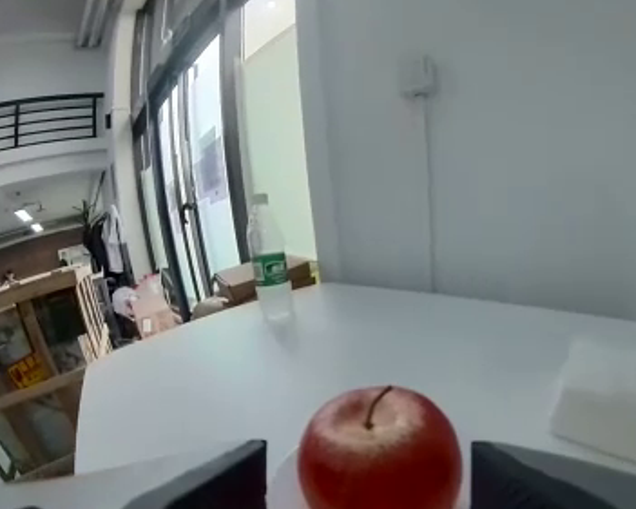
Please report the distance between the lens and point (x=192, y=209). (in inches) 87.3 inches.
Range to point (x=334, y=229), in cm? 81.3 centimeters.
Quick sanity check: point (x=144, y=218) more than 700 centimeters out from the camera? No.
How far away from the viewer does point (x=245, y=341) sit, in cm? 43.9 centimeters.
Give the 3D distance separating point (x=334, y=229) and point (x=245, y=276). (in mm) 291 millimeters.
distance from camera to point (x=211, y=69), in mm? 1841 millimeters.
